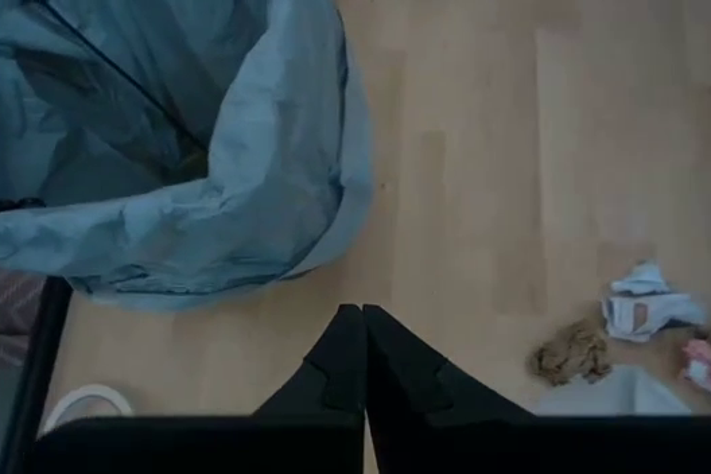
what's the forward distance to the grey bag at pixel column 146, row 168 from the fingertips along the tool axis
In m, please. Format: JSON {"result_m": 0.278}
Work out how far left or right the grey bag is from the claw. In m, please. Format: JSON Count right as positive. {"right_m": -0.168}
